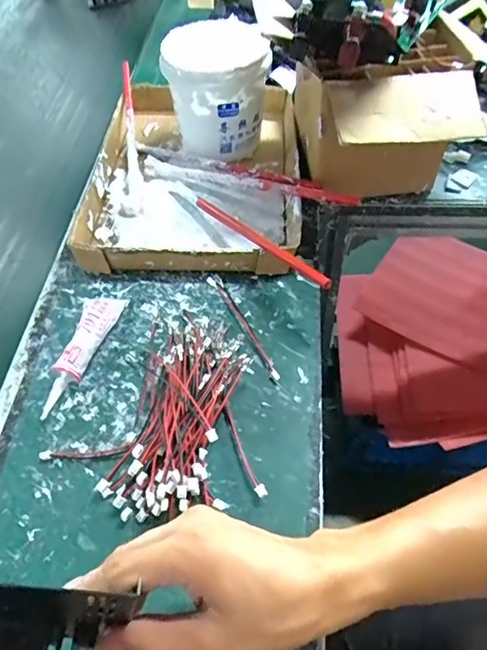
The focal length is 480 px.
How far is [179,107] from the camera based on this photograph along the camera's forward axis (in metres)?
0.576

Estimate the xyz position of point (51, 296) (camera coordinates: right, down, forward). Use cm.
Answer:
(-19.9, -2.9, 49.6)

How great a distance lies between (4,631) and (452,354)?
2.905ft

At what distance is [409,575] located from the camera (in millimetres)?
263

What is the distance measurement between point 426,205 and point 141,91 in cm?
43.8

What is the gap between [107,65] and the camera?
805 millimetres

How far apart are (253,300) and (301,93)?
0.955 ft

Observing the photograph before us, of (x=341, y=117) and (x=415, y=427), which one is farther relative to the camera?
(x=415, y=427)

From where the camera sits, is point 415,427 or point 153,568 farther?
point 415,427

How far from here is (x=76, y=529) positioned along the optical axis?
362mm

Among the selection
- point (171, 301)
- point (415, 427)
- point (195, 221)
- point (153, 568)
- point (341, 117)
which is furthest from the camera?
point (415, 427)

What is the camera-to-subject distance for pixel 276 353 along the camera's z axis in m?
0.443

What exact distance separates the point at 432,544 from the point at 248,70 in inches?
19.17

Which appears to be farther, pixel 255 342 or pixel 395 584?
pixel 255 342

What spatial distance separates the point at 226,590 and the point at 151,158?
507mm

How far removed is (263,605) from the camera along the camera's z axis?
0.760ft

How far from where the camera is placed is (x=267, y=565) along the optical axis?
24.5 centimetres

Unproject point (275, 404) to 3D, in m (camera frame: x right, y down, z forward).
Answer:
(0.028, 0.069, 0.413)

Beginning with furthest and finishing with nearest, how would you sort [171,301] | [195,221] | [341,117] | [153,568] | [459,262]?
1. [459,262]
2. [195,221]
3. [171,301]
4. [341,117]
5. [153,568]

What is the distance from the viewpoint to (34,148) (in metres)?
0.681

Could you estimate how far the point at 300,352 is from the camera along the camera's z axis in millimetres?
445

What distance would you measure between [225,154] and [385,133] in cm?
23.8

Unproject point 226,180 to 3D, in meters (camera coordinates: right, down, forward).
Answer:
(-0.020, -0.167, 0.556)
